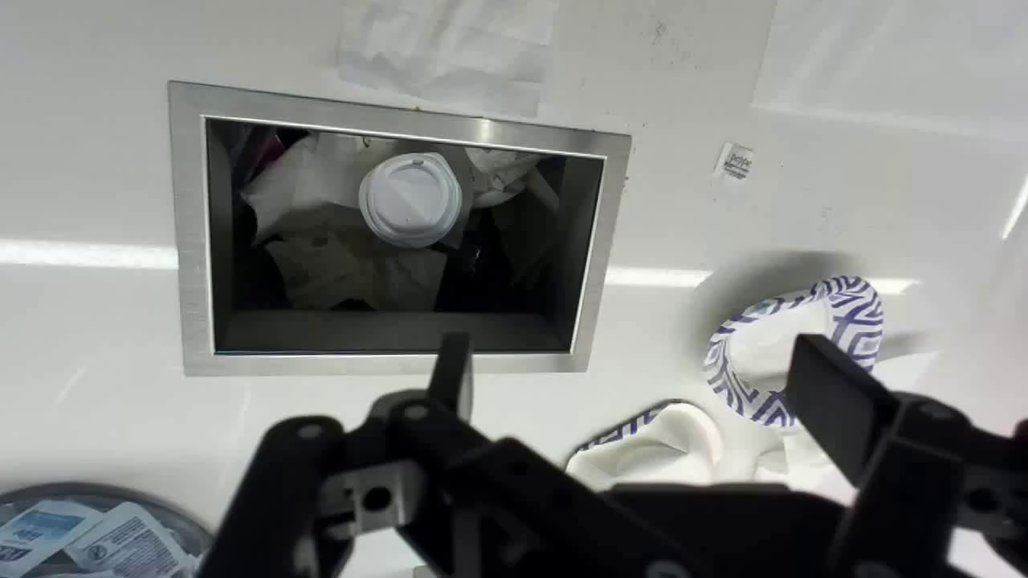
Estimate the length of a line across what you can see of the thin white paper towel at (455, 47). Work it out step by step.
Actual size ≈ 12.9 cm
Opposite edges: (341, 34), (550, 59)
Size in pixels = √((550 − 341)² + (59 − 34)²) = 210 px
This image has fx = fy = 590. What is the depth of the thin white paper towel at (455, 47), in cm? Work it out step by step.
Distance = focal length × actual size ÷ size in pixels = 590 × 12.9 ÷ 210 = 36.2 cm
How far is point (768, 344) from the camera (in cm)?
52.1
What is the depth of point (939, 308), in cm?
56.5
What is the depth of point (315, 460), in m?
0.099
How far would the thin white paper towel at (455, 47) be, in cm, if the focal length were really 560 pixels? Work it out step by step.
Distance = focal length × actual size ÷ size in pixels = 560 × 12.9 ÷ 210 = 34.4 cm
